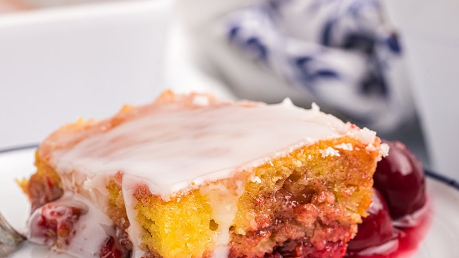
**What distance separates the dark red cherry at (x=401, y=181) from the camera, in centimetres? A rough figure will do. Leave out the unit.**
33

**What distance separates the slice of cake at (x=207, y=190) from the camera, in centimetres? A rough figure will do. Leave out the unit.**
27

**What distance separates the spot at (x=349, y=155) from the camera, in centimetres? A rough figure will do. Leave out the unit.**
29

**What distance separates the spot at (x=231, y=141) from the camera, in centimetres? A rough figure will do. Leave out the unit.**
28

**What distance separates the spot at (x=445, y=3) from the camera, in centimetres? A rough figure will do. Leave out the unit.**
39

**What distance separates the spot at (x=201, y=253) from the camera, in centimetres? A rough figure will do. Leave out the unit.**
28

